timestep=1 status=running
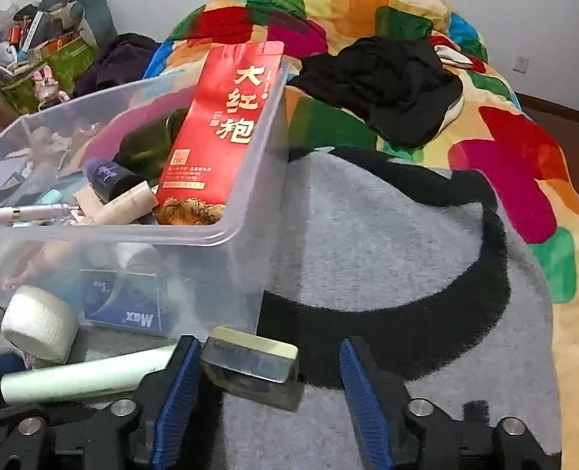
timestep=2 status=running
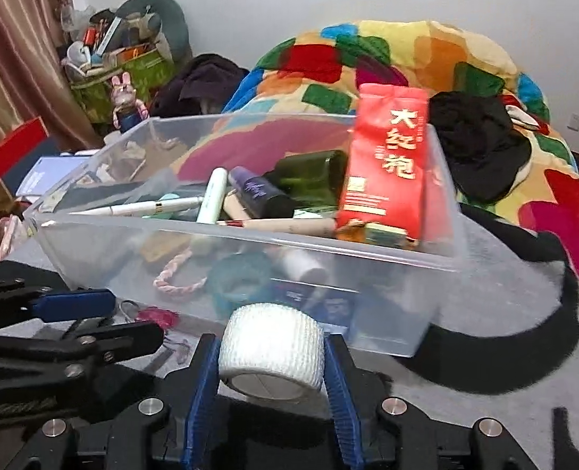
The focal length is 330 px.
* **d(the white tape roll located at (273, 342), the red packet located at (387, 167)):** 159 mm
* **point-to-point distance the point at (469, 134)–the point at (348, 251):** 568 mm
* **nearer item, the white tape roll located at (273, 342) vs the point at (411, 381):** the white tape roll located at (273, 342)
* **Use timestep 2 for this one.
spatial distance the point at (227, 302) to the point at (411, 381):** 105 mm
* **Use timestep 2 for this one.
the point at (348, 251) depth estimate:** 121 mm
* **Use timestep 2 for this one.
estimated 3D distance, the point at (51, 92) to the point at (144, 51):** 579 mm
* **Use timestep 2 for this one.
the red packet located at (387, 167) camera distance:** 217 mm
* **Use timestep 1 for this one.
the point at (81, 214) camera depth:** 203 mm
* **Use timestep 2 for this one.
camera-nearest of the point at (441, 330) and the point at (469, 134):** the point at (441, 330)
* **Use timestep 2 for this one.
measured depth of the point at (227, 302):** 167 mm
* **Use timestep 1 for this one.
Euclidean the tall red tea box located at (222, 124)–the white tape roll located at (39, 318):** 142 mm
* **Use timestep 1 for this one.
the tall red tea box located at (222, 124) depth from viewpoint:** 181 mm
